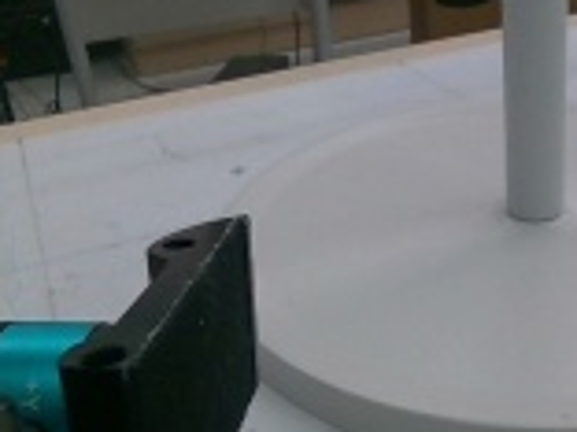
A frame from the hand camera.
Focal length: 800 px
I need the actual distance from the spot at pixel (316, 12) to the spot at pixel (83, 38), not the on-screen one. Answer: around 20.8 in
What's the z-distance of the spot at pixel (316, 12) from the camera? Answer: around 76.6 in
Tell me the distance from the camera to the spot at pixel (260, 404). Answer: around 8.2 in
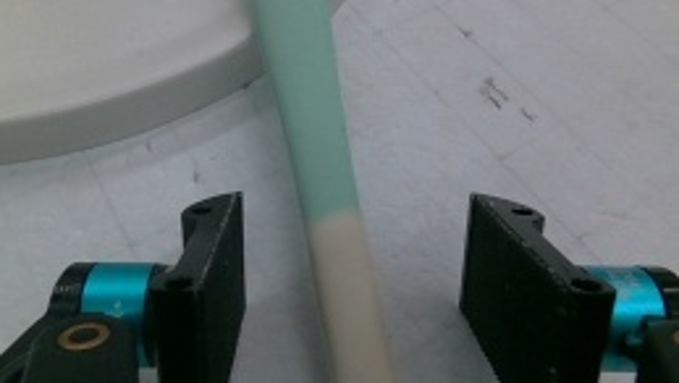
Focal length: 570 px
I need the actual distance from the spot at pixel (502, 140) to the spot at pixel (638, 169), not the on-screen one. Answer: around 1.2 in
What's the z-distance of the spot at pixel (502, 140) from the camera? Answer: around 5.3 in
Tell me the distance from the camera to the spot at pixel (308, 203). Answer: around 4.5 in
